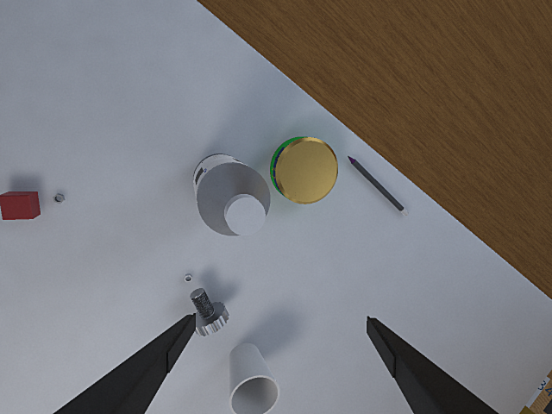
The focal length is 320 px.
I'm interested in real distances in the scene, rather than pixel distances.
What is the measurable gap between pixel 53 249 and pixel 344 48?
1215 millimetres

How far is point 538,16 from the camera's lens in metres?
1.449

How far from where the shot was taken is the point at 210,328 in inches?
15.66

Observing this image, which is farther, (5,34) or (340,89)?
(340,89)

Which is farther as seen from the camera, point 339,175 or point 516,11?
point 516,11

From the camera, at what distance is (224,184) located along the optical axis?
0.264m

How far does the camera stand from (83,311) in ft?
1.297

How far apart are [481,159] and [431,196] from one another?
31.8 centimetres

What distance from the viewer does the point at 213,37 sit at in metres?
0.363

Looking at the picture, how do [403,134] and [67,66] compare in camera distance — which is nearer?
[67,66]

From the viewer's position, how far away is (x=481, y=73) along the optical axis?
1.437 meters

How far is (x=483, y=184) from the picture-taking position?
62.76 inches

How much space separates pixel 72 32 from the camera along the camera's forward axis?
1.070 feet

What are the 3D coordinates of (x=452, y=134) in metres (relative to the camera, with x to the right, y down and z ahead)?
(0.819, -0.338, 1.471)

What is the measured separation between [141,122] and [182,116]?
46 mm

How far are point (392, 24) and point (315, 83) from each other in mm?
397

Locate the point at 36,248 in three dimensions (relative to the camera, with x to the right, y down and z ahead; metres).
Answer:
(-0.275, 0.048, 0.364)
